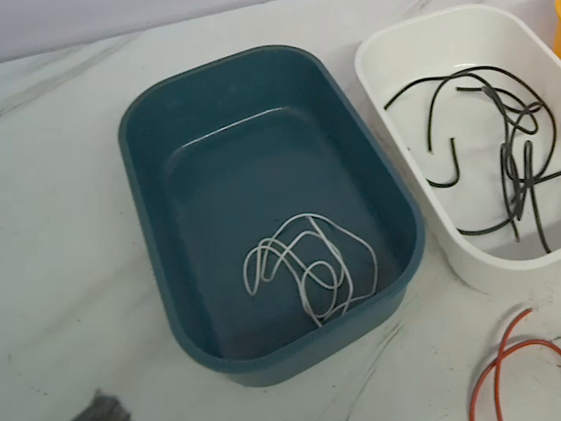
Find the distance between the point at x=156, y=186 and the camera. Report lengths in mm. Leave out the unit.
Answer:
451
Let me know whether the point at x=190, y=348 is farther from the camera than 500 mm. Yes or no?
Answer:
No.
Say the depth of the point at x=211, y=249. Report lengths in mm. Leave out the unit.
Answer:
431
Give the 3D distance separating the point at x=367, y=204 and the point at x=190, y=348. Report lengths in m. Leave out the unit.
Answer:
0.166
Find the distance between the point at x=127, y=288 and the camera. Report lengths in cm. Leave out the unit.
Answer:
43.5
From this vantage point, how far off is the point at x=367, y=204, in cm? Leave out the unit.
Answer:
42.1
